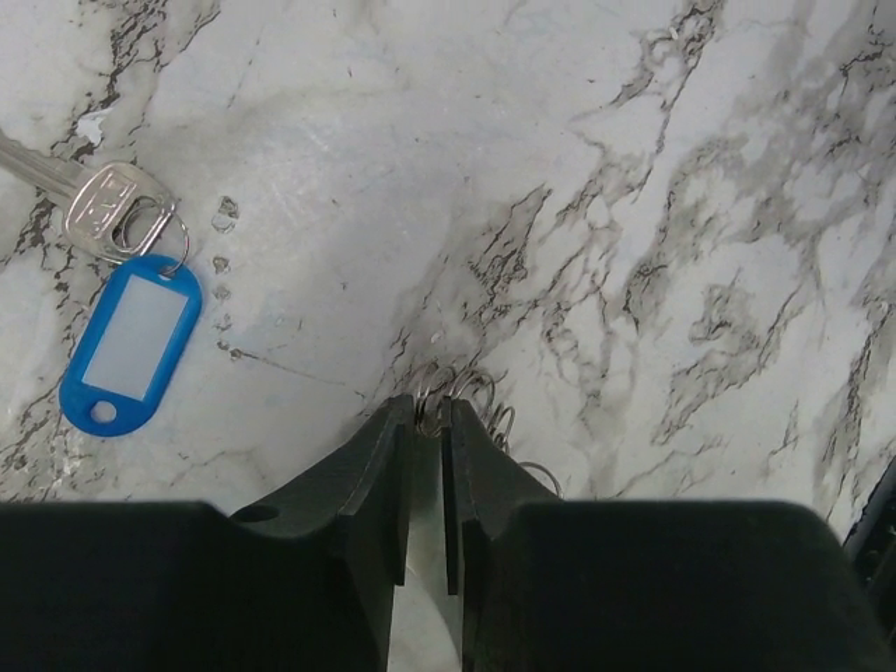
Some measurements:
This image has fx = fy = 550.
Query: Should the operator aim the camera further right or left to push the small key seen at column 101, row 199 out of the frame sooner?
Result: right
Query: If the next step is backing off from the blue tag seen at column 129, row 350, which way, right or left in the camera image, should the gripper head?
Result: right
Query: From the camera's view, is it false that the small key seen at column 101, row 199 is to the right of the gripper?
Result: yes
